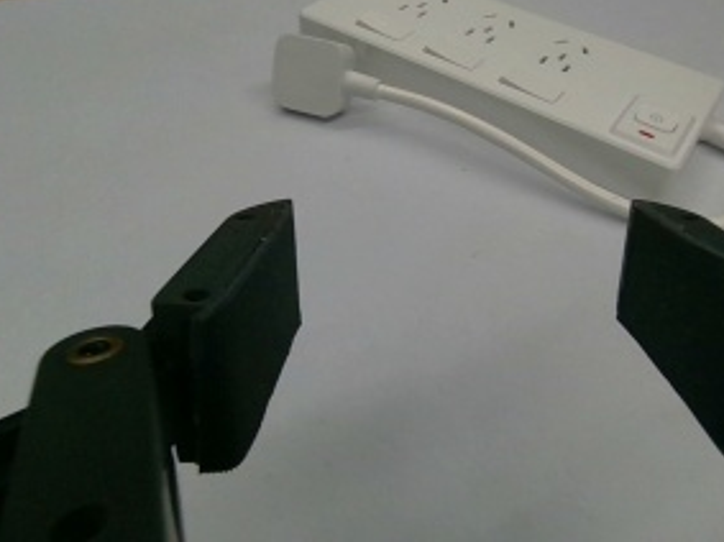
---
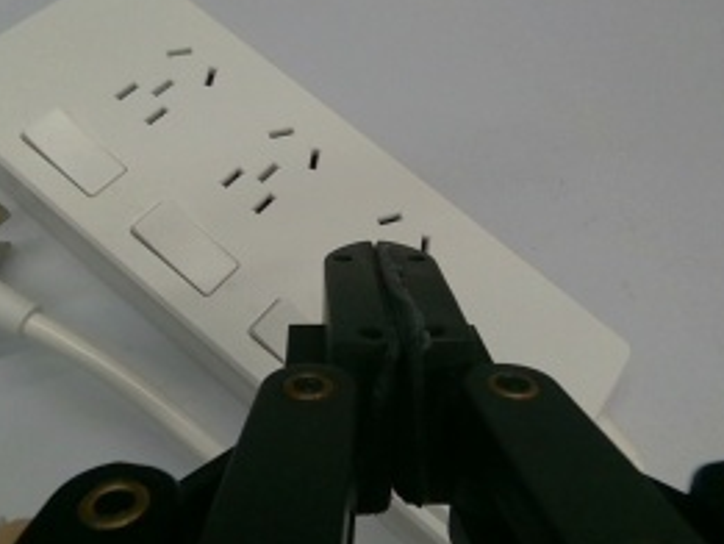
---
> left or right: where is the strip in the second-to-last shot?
right
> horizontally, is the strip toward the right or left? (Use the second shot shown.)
left
